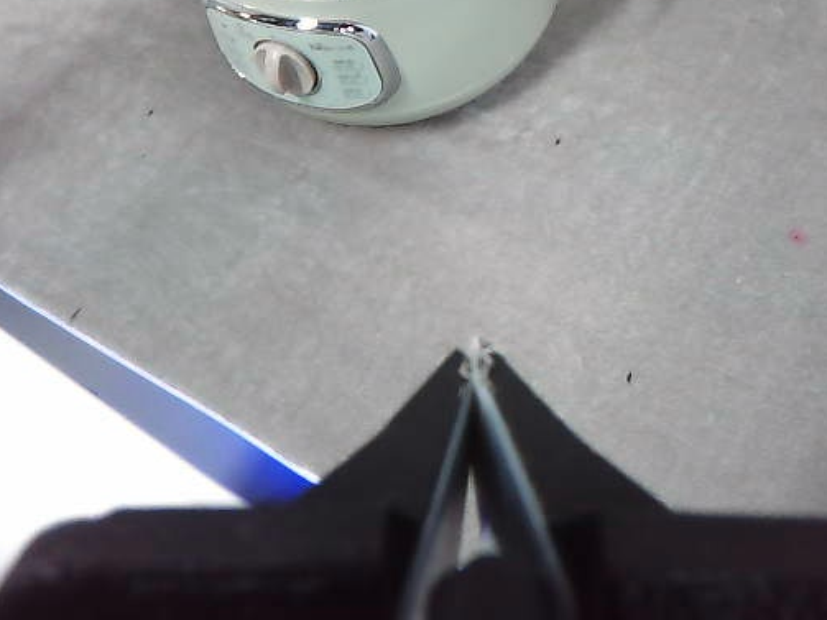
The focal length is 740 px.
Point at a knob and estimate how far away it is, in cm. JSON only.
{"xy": [291, 76], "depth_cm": 44.0}
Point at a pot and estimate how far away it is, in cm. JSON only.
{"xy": [397, 45], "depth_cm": 42.4}
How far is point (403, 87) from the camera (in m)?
0.452
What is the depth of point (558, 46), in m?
0.526
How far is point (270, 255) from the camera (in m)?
0.472
